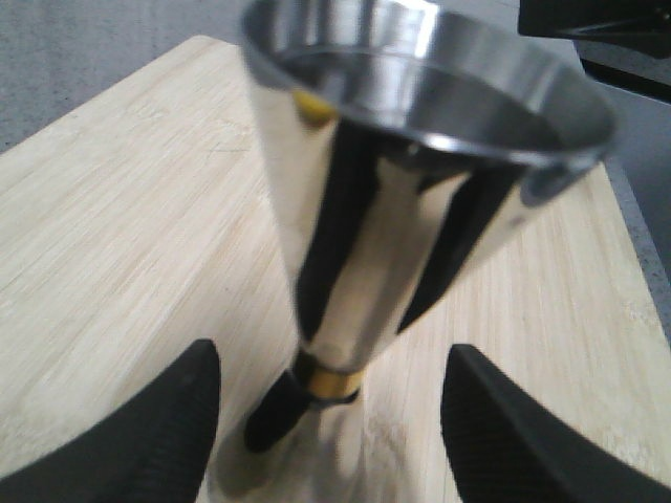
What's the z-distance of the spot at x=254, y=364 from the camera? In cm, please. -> 15.7 cm
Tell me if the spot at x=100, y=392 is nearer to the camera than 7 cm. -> no
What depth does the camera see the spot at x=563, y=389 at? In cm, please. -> 17.8 cm
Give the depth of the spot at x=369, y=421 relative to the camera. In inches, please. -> 6.0 in
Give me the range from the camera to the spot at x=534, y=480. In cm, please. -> 7.2 cm
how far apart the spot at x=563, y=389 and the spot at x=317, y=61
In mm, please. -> 150 mm
